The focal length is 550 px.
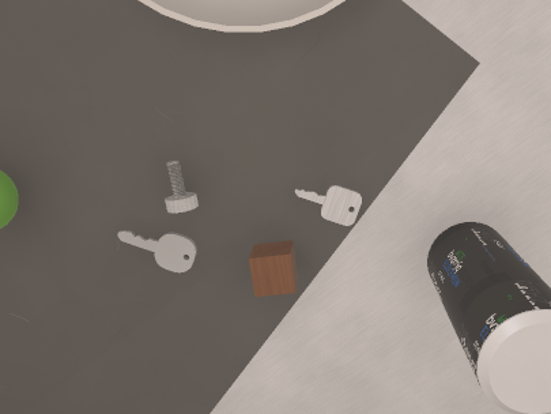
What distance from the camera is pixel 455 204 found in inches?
13.60

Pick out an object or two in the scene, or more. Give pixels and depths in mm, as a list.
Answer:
- key (336, 203): 349 mm
- bolt (180, 192): 346 mm
- cube (274, 268): 340 mm
- can (510, 323): 224 mm

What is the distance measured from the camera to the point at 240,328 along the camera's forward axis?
1.254ft

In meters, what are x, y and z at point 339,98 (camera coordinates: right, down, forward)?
(0.039, -0.066, 0.334)

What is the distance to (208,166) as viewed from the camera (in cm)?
35.3

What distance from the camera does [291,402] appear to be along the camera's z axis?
39.6 cm

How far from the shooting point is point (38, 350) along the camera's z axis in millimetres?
400

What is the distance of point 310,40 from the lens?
1.071 feet

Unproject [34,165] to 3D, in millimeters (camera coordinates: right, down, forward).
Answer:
(-149, -26, 363)

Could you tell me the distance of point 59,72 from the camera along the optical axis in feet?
1.13

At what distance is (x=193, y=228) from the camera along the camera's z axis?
0.36 metres

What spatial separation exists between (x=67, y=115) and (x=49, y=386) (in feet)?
0.64

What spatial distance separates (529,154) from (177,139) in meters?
0.22
